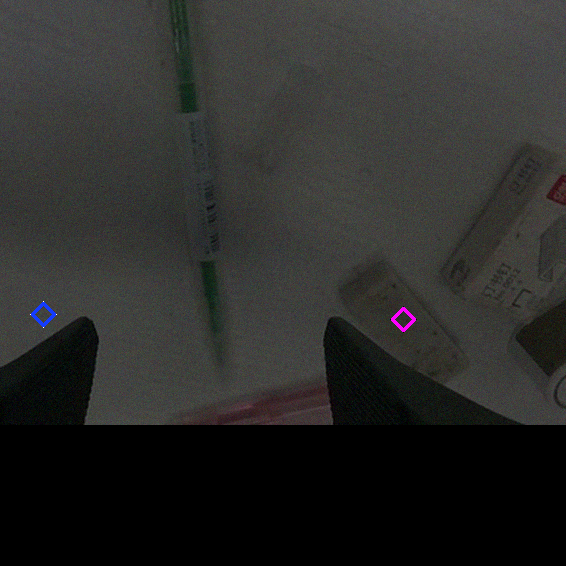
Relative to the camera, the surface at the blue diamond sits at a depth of 0.188 metres.
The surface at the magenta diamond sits 0.197 metres from the camera.
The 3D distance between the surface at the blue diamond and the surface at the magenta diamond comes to 0.127 metres.
